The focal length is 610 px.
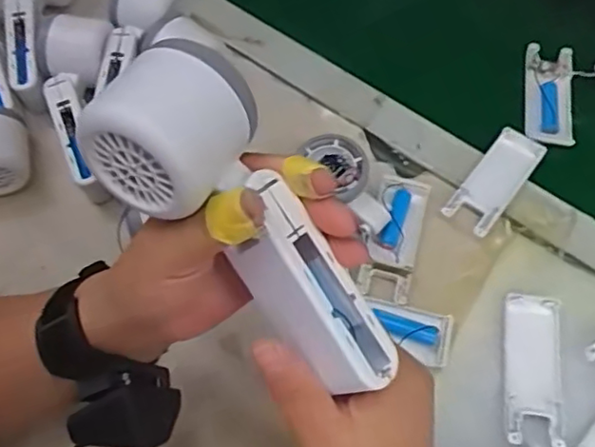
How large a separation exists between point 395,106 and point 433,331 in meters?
0.211

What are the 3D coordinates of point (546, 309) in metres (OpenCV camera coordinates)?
(0.183, 0.063, 0.451)

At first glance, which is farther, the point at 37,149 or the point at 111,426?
the point at 37,149

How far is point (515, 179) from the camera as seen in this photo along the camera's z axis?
499 millimetres

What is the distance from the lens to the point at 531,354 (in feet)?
1.446

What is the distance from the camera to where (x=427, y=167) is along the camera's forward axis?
20.15 inches

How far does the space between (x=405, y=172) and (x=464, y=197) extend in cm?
5.2

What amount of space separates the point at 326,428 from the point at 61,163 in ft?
1.179

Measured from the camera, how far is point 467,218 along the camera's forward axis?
48.9cm

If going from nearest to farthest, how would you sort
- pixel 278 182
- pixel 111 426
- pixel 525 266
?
pixel 278 182, pixel 111 426, pixel 525 266

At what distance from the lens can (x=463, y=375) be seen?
0.437 meters

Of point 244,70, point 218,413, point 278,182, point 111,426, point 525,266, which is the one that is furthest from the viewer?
point 244,70

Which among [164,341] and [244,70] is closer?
[164,341]

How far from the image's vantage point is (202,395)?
0.428 m

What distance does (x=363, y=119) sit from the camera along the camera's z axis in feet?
1.753

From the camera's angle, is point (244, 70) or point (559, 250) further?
point (244, 70)

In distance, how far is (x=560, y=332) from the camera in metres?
0.446

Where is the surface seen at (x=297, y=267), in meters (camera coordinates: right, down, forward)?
(0.000, 0.018, 0.252)

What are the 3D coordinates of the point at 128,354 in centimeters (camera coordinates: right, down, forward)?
(-8.7, 6.8, 31.7)

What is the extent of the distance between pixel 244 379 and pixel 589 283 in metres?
0.271

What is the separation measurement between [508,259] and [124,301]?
31.4 centimetres

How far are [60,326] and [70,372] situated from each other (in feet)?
0.093

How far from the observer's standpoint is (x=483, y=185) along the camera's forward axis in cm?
49.6
